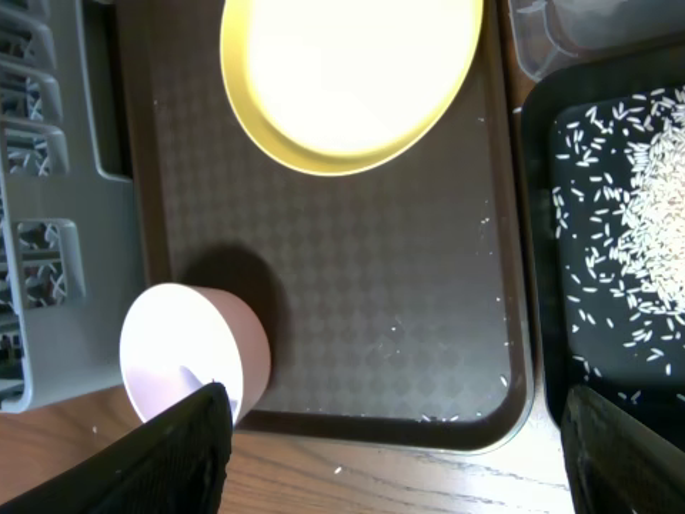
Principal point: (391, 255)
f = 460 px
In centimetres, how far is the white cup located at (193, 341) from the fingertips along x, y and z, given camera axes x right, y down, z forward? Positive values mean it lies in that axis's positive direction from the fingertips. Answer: (-15.8, 3.5, 27.5)
